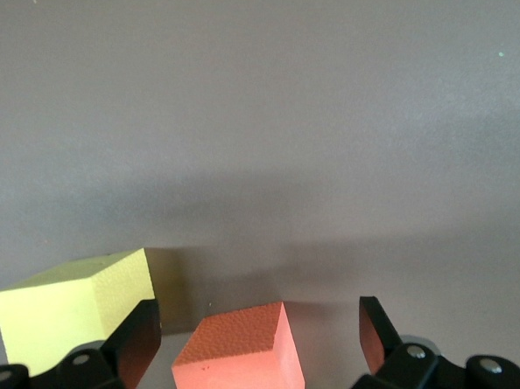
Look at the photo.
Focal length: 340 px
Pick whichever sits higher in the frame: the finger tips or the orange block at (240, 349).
the finger tips
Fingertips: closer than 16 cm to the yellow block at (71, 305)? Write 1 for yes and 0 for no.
1
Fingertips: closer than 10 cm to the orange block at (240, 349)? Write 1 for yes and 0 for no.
1
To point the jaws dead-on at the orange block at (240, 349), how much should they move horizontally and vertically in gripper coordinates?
left 1.3 cm, down 3.9 cm
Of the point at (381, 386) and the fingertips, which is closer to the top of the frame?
the fingertips
